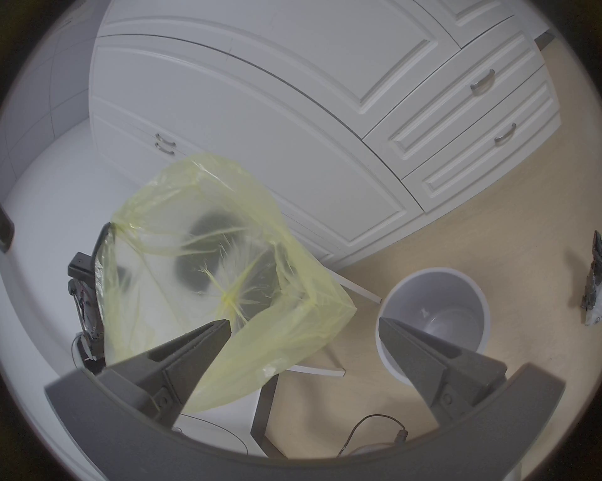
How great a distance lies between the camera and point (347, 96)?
1.013 feet

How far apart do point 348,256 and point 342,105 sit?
66.0 centimetres

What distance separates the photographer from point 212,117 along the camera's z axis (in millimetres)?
392

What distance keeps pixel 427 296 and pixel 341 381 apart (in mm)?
498

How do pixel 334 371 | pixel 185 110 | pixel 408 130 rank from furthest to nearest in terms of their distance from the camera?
1. pixel 334 371
2. pixel 185 110
3. pixel 408 130

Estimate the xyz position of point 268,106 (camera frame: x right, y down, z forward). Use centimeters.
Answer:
(-8.8, -36.8, 35.7)

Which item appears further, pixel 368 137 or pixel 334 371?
pixel 334 371

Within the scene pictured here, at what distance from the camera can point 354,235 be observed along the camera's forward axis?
68.8 cm

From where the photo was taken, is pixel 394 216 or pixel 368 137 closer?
pixel 368 137

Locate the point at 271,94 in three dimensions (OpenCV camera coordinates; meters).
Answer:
(-0.078, -0.387, 0.331)

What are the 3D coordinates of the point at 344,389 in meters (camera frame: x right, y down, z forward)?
(0.169, 0.578, 0.485)

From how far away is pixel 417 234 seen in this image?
0.59m

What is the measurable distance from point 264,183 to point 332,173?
9.58 inches

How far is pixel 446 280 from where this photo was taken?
25.5 cm

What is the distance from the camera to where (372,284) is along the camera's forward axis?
26.69 inches

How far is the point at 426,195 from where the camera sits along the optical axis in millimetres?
459

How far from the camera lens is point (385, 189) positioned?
1.598 feet

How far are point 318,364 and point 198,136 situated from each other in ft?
3.54

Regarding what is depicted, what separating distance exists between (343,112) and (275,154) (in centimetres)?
23.7

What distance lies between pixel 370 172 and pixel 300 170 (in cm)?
22.2

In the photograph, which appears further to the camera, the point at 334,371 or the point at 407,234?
the point at 407,234

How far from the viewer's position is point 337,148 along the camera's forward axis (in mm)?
423

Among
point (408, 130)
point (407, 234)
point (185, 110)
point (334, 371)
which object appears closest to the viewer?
point (408, 130)
